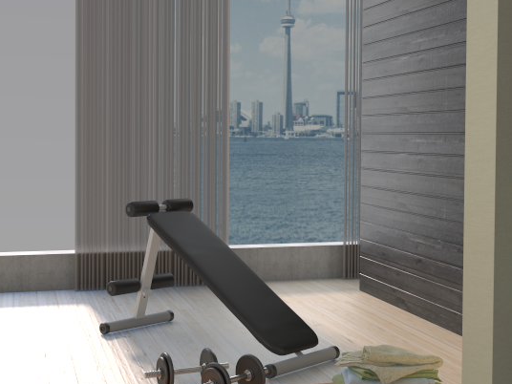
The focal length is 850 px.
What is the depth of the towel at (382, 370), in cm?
368.2
